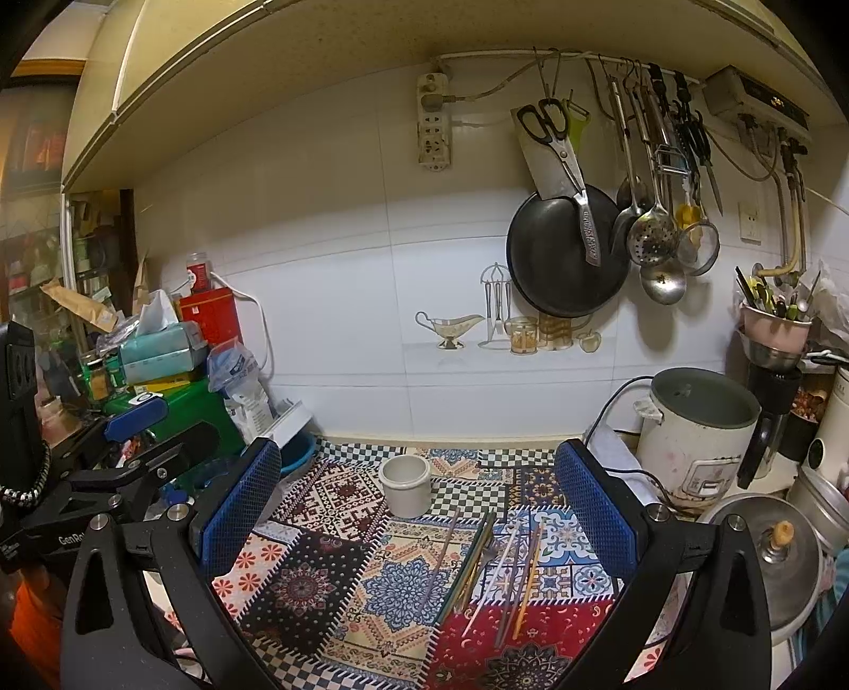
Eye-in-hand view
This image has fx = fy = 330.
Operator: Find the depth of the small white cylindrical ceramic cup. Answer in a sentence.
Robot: That's 19.7 in.
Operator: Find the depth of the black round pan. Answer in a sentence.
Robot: That's 18.4 in.
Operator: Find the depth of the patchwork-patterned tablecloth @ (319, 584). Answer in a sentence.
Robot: That's 15.5 in.
